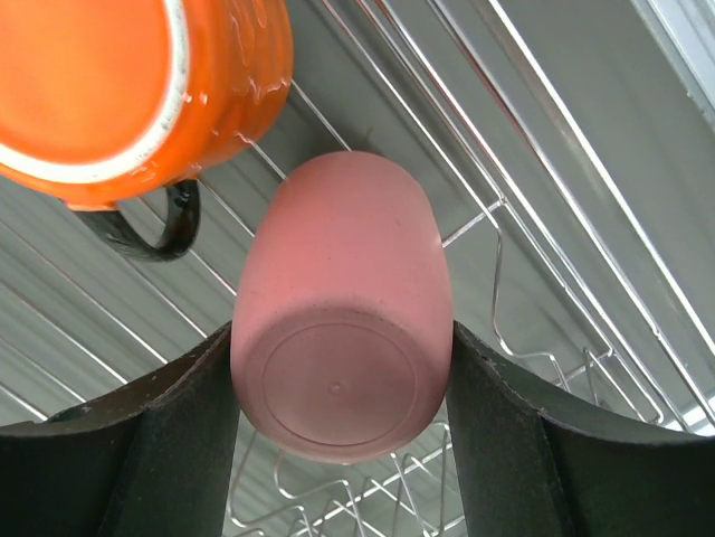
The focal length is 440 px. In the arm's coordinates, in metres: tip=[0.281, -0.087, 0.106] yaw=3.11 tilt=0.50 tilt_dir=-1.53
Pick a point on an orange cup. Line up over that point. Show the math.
Orange cup: at (123, 90)
Going straight down, the gripper lands at: (346, 331)
Error right in the picture ≈ -0.052 m
Error up in the picture ≈ 0.075 m
Picture right, in the arm's axes = (cos(yaw), sin(yaw)) = (cos(3.11), sin(3.11)) = (-1.000, 0.032)
Picture up, in the arm's axes = (-sin(yaw), cos(yaw)) = (-0.032, -1.000)
Move = error right * picture right + error up * picture up = -0.052 * (-1.000, 0.032) + 0.075 * (-0.032, -1.000) = (0.050, -0.077) m
Target = tip + move = (0.281, -0.087) + (0.050, -0.077) = (0.331, -0.164) m
Length of the move = sqrt(0.050^2 + (-0.077)^2) = 0.092 m
Lined up before the move (within 0.02 m)? 0.092 >= 0.02, so no
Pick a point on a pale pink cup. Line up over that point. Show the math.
Pale pink cup: at (341, 346)
Going straight down, the gripper lands at: (346, 331)
Error right in the picture ≈ 0.000 m
Error up in the picture ≈ 0.020 m (measured in the arm's xy plane; from this camera angle, the point appears below the landing spot)
Picture right, in the arm's axes = (cos(yaw), sin(yaw)) = (cos(3.11), sin(3.11)) = (-1.000, 0.032)
Picture up, in the arm's axes = (-sin(yaw), cos(yaw)) = (-0.032, -1.000)
Move = error right * picture right + error up * picture up = 0.000 * (-1.000, 0.032) + 0.020 * (-0.032, -1.000) = (-0.001, -0.020) m
Target = tip + move = (0.281, -0.087) + (-0.001, -0.020) = (0.280, -0.107) m
Length of the move = sqrt((-0.001)^2 + (-0.020)^2) = 0.02002 m
Lined up before the move (within 0.02 m)? 0.02002 >= 0.02, so no
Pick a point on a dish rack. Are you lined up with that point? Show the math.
Dish rack: at (504, 224)
Going straight down, the gripper lands at: (346, 331)
Error right in the picture ≈ 0.079 m
Error up in the picture ≈ 0.013 m
Picture right, in the arm's axes = (cos(yaw), sin(yaw)) = (cos(3.11), sin(3.11)) = (-1.000, 0.032)
Picture up, in the arm's axes = (-sin(yaw), cos(yaw)) = (-0.032, -1.000)
Move = error right * picture right + error up * picture up = 0.079 * (-1.000, 0.032) + 0.013 * (-0.032, -1.000) = (-0.079, -0.010) m
Target = tip + move = (0.281, -0.087) + (-0.079, -0.010) = (0.202, -0.097) m
Length of the move = sqrt((-0.079)^2 + (-0.010)^2) = 0.080 m
Lined up (within 0.02 m)? 0.080 >= 0.02, so no
